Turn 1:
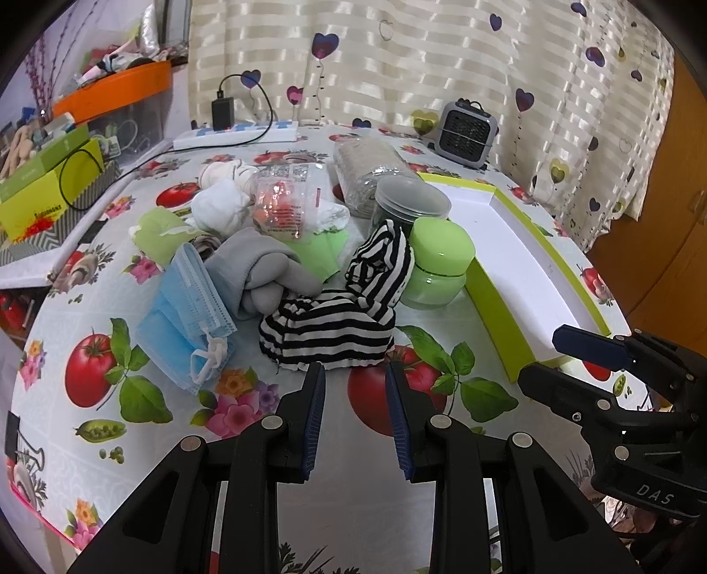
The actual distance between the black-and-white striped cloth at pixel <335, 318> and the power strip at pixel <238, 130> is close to 47 centimeters.
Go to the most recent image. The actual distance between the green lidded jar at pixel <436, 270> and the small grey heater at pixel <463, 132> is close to 45 centimeters.
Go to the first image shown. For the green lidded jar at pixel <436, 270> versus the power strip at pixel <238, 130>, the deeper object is the power strip.
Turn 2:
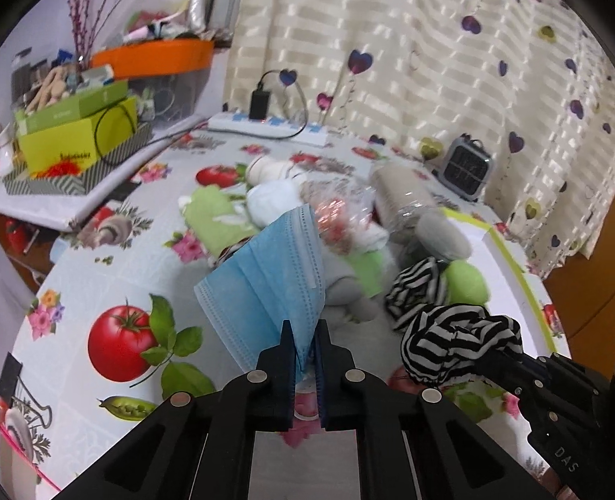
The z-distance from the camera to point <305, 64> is 46 centimeters.
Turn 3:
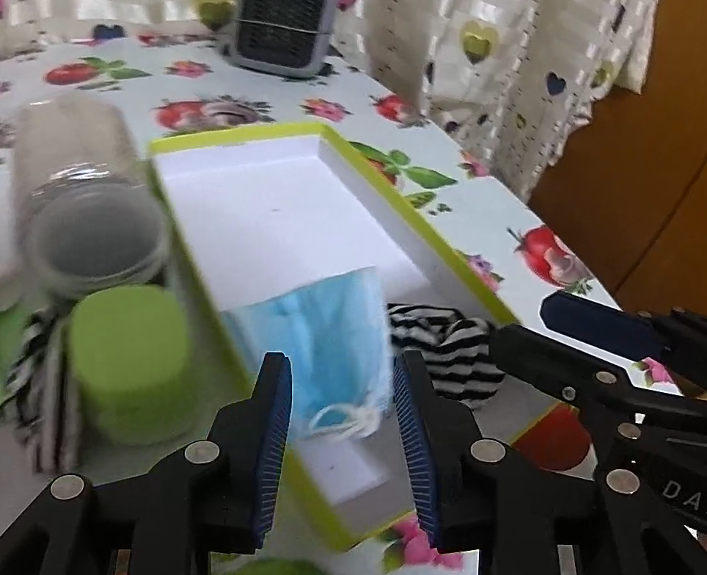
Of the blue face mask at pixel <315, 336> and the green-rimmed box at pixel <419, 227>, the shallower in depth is the blue face mask.
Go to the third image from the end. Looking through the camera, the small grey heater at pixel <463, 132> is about 45 centimeters away.
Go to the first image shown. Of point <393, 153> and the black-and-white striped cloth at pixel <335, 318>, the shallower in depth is the black-and-white striped cloth at pixel <335, 318>.
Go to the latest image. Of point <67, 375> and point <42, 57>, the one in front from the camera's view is point <67, 375>.
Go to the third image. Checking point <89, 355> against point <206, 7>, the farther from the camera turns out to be point <206, 7>.
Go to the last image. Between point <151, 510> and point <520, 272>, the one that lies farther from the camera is point <520, 272>.
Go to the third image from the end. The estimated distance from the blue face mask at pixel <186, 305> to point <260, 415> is 8 centimeters.
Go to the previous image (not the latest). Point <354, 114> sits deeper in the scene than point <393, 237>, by 26 centimeters.
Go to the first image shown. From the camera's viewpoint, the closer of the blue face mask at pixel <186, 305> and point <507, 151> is the blue face mask at pixel <186, 305>.
